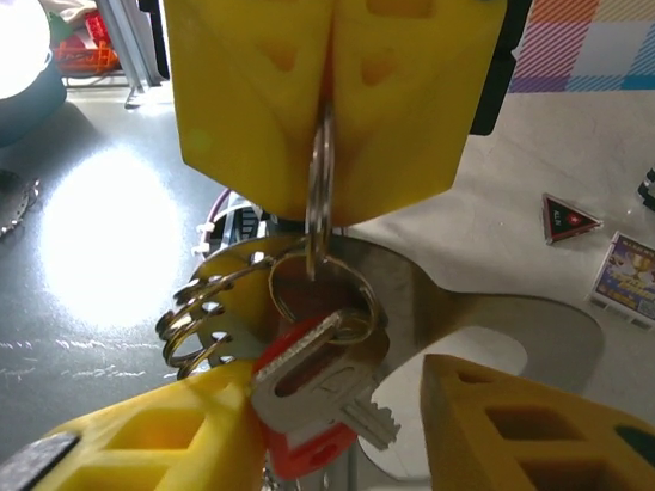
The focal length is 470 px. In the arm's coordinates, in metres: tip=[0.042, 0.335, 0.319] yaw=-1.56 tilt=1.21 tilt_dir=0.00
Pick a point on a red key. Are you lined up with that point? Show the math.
Red key: at (302, 452)
Spot straight below the gripper: (343, 383)
Gap right in the image ≈ -0.008 m
Gap up in the image ≈ -0.011 m
Image right, in the arm's axes = (cos(yaw), sin(yaw)) = (cos(-1.56), sin(-1.56)) = (0.011, -1.000)
Image up, in the arm's axes = (-sin(yaw), cos(yaw)) = (1.000, 0.011)
Move = gap right × image right + gap up × image up = -0.008 × (0.011, -1.000) + (-0.011) × (1.000, 0.011) = (-0.011, 0.008) m
Goal = tip + move = (0.042, 0.335) + (-0.011, 0.008) = (0.031, 0.343) m
Length of the move = √((-0.011)² + 0.008²) = 0.014 m
Lined up (within 0.02 m)? 0.014 < 0.02, so yes
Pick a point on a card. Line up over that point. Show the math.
Card: at (635, 278)
Spot straight below the gripper: (343, 383)
Gap right in the image ≈ 0.279 m
Gap up in the image ≈ 0.211 m
Image right, in the arm's axes = (cos(yaw), sin(yaw)) = (cos(-1.56), sin(-1.56)) = (0.011, -1.000)
Image up, in the arm's axes = (-sin(yaw), cos(yaw)) = (1.000, 0.011)
Move = gap right × image right + gap up × image up = 0.279 × (0.011, -1.000) + 0.211 × (1.000, 0.011) = (0.214, -0.277) m
Goal = tip + move = (0.042, 0.335) + (0.214, -0.277) = (0.256, 0.058) m
Length of the move = √(0.214² + (-0.277)²) = 0.350 m
Already lined up (within 0.02 m)? 0.350 ≥ 0.02, so no
